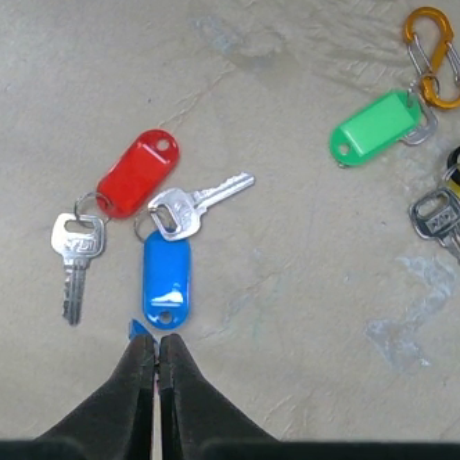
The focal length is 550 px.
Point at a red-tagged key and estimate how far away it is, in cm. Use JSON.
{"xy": [150, 157], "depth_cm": 25.9}
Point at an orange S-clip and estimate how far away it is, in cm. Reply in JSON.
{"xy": [427, 65], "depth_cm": 26.3}
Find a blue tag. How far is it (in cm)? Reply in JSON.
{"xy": [166, 259], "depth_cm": 25.7}
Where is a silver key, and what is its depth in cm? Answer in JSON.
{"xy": [437, 215], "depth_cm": 26.5}
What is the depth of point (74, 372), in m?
0.262
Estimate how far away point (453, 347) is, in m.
0.269
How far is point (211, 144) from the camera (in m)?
0.264
